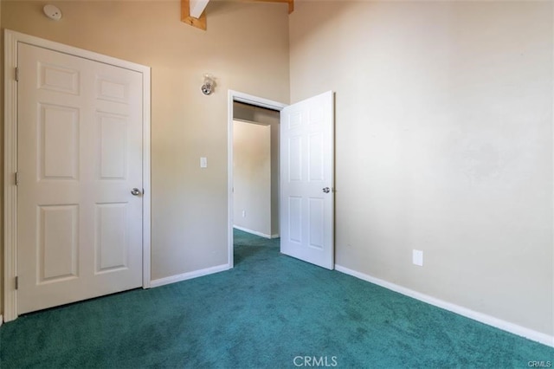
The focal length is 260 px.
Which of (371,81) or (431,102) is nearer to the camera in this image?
(431,102)

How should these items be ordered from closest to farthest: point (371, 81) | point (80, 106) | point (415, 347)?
point (415, 347)
point (80, 106)
point (371, 81)

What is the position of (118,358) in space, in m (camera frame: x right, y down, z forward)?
(-0.88, 0.96, 1.42)

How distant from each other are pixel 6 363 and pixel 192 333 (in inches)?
37.0

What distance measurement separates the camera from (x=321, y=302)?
6.79 ft

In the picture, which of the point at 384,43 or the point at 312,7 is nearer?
the point at 384,43

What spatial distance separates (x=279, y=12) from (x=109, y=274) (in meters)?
3.54

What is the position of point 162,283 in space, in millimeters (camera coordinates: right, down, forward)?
(-1085, 938, 2430)

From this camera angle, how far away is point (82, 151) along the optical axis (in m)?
2.06

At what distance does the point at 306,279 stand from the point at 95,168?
2143mm

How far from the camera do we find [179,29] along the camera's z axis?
2.54 m

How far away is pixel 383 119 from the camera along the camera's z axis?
2.42m

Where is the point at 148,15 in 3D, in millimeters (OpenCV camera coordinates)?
(-1177, -1549, 2352)

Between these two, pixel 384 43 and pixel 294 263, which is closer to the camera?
pixel 384 43

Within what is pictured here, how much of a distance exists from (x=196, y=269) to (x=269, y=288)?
0.83m

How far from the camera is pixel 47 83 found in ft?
6.28

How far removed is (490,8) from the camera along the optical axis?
176cm

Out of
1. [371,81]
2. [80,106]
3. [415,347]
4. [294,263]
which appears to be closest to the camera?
[415,347]

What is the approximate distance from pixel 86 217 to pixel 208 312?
1251 mm

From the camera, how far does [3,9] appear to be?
1.76 meters

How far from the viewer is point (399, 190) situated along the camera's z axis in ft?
7.52

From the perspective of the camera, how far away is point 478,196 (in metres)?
1.83

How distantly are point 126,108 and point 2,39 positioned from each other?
817mm
